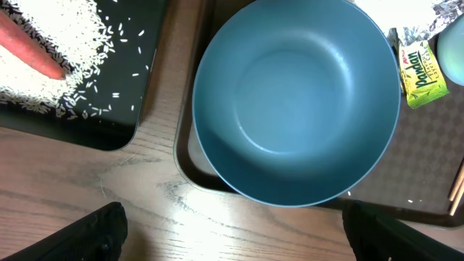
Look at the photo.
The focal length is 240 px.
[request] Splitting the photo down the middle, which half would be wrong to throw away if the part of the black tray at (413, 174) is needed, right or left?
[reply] right
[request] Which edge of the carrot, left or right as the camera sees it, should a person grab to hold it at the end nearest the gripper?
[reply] right
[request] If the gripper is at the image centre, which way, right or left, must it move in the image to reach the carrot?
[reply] left
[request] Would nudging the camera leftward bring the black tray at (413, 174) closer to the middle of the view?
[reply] no
